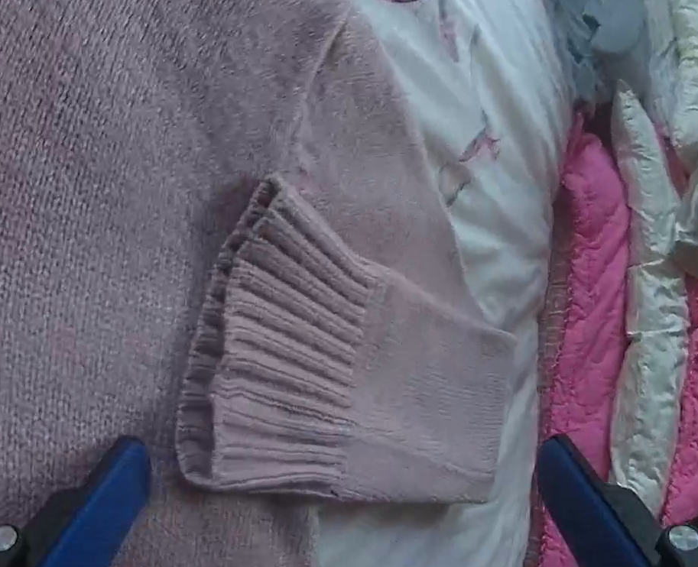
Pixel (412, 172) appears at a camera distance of 215 mm.
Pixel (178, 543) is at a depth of 114 mm.
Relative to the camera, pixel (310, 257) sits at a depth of 150 mm.
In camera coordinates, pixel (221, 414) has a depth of 121 mm.
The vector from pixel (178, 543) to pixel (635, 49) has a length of 860 mm.
